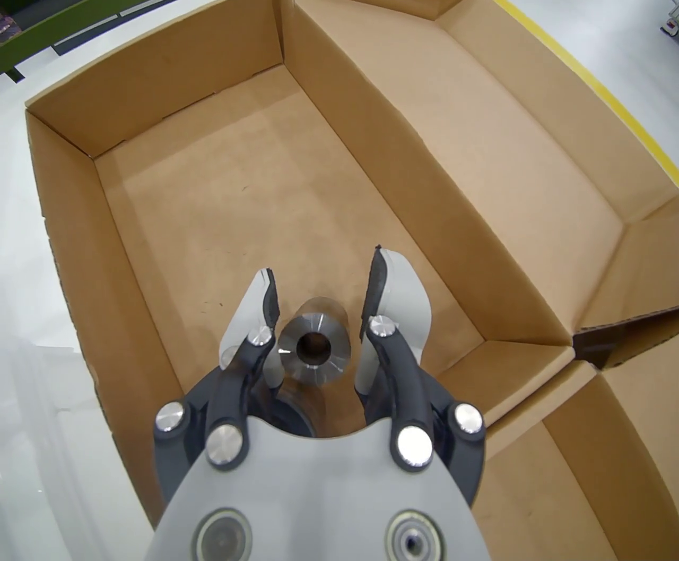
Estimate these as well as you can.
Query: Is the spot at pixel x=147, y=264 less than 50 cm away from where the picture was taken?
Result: yes
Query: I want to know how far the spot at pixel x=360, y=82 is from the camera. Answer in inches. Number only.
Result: 6.2
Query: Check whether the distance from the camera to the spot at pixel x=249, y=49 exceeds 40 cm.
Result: no
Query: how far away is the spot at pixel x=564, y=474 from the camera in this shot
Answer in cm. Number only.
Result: 15.0
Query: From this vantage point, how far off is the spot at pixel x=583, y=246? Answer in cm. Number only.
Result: 14.9
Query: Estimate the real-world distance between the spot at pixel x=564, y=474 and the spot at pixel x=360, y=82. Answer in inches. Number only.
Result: 11.5
